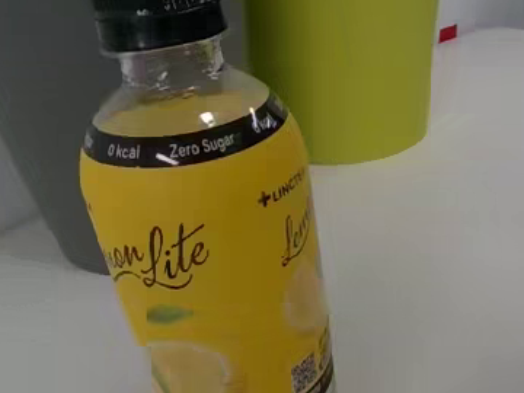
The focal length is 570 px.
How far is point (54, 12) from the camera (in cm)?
29.3
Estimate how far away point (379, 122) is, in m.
0.497
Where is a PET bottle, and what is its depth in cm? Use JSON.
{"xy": [211, 267], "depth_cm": 14.4}
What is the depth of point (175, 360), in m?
0.163
